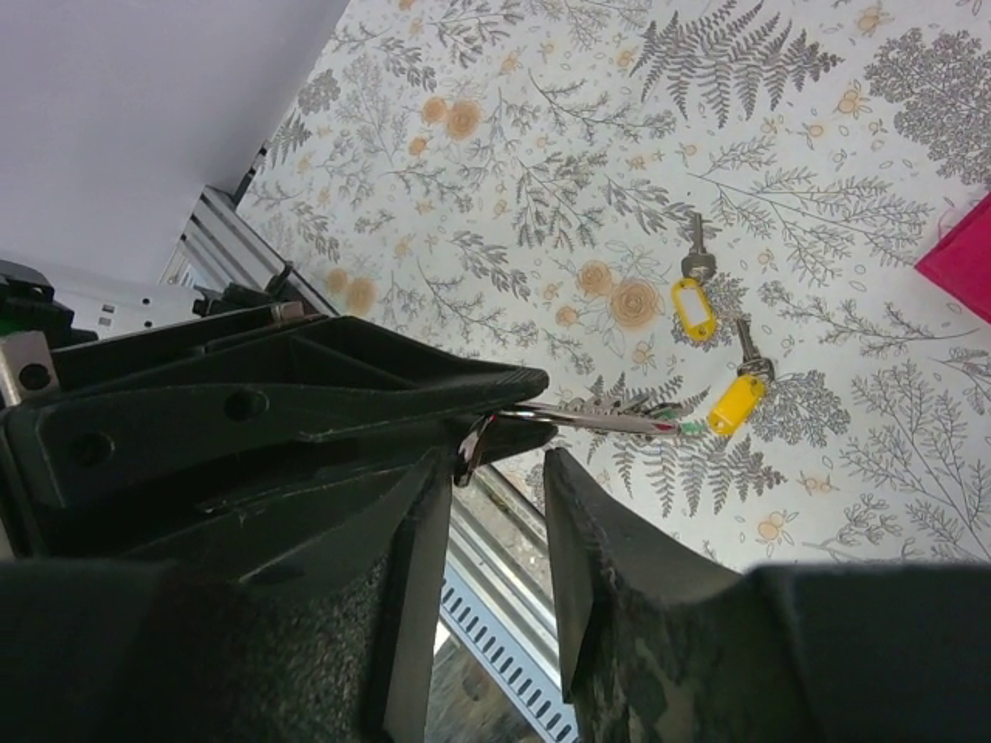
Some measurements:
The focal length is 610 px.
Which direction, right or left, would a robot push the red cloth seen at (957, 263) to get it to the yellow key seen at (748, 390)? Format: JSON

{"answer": "left"}

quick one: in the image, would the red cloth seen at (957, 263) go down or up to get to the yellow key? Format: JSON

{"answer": "down"}

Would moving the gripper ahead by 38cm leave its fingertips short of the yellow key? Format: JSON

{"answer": false}

